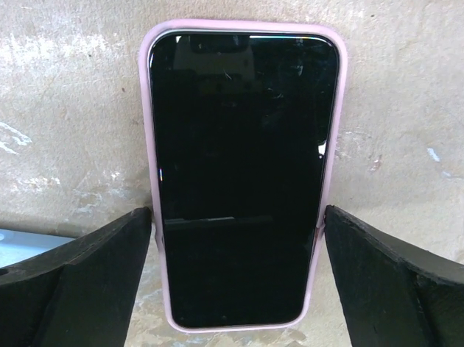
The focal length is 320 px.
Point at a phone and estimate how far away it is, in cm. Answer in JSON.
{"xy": [243, 78], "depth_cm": 12.0}
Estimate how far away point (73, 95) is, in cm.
12.6
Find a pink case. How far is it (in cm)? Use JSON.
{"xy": [193, 25], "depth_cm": 11.3}
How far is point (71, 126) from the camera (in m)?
0.131
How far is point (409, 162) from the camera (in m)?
0.149
